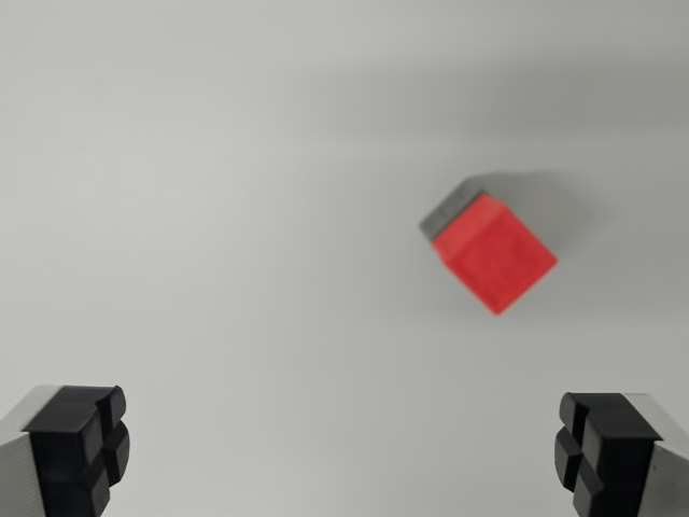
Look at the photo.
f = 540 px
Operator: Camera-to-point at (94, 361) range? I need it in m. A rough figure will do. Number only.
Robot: 0.48
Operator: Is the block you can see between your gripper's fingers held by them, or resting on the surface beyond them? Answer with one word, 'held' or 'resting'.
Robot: resting
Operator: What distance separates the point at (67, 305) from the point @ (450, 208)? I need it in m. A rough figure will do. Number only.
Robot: 0.33
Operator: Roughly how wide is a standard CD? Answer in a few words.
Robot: About 12 centimetres
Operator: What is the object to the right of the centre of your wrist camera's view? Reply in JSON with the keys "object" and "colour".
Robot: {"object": "block", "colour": "red and grey"}
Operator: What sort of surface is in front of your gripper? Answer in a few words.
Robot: A plain, pale grey surface
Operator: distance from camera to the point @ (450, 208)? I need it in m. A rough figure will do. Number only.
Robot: 0.43
